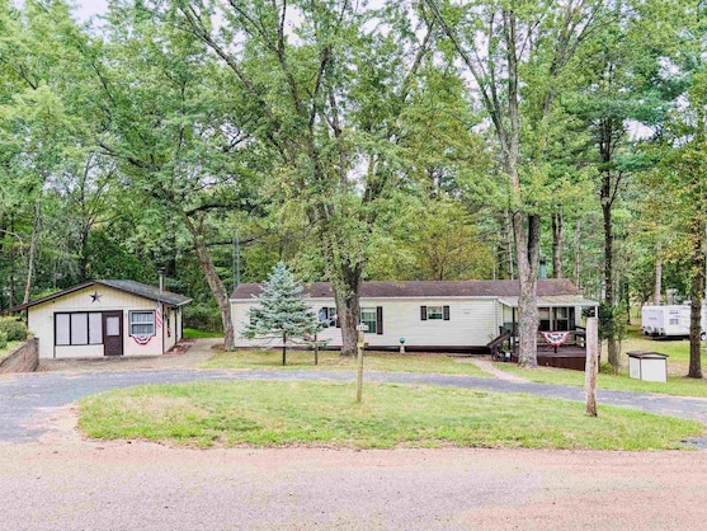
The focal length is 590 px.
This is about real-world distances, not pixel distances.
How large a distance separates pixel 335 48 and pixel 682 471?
1591cm

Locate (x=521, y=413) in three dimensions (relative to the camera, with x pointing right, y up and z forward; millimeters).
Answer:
(2603, -2300, 9204)

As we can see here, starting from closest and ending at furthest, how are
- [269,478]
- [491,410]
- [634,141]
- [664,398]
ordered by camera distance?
[269,478] → [491,410] → [664,398] → [634,141]

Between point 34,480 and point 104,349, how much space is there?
17.0 meters

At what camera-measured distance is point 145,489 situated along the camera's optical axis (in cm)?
559

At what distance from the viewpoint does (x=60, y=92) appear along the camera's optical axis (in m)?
21.1

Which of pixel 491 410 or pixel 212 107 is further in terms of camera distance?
pixel 212 107

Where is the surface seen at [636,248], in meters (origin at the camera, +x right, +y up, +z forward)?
(14.73, 0.89, 30.99)

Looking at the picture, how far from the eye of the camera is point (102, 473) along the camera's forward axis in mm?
5987

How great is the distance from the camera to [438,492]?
5799 millimetres

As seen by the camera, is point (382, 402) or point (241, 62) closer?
point (382, 402)

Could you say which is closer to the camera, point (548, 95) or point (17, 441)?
point (17, 441)

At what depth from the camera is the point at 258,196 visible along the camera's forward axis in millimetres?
22374

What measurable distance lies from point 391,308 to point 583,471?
1836cm

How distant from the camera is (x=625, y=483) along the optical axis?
20.6 ft

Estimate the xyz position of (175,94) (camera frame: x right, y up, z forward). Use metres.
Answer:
(-6.10, 5.86, 20.02)

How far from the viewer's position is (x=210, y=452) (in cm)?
692

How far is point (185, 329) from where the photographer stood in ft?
113

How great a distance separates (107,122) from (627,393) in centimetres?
1834

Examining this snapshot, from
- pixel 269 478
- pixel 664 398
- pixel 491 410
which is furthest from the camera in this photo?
pixel 664 398

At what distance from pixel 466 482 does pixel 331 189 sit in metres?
14.2

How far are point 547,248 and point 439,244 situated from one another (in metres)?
15.8

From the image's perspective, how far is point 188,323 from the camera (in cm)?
3528
